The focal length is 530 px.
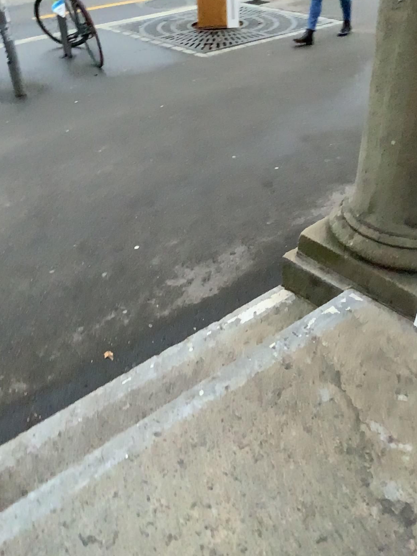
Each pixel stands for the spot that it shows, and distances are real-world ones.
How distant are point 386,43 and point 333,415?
110 cm

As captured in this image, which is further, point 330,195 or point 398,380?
point 330,195

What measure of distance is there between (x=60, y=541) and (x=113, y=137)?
3229mm

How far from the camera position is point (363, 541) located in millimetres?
1265

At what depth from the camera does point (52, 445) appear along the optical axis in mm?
1726

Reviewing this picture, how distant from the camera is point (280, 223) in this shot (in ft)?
9.43

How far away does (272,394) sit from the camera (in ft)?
5.35

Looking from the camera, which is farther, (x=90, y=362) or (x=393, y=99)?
(x=90, y=362)

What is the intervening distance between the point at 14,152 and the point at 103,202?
1.17 meters

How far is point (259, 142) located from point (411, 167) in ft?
7.20

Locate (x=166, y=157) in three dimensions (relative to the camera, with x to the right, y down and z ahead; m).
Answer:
(-0.29, -0.83, 3.67)

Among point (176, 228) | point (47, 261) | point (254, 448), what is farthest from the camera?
point (176, 228)

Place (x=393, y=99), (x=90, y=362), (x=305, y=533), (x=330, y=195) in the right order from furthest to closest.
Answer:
(x=330, y=195)
(x=90, y=362)
(x=393, y=99)
(x=305, y=533)

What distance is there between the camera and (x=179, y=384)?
6.23 ft

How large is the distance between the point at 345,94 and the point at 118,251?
2.82 metres

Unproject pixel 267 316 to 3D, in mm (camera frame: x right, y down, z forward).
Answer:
(238, 156, 2159)

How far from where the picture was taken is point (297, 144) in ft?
12.2

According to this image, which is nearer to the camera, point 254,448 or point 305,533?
point 305,533

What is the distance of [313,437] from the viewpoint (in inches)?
59.1

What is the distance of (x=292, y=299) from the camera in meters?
2.23

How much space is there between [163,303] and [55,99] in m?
3.34

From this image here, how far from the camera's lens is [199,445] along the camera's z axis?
1.50 metres

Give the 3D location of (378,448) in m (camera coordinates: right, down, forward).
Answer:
(0.46, 0.46, 1.46)
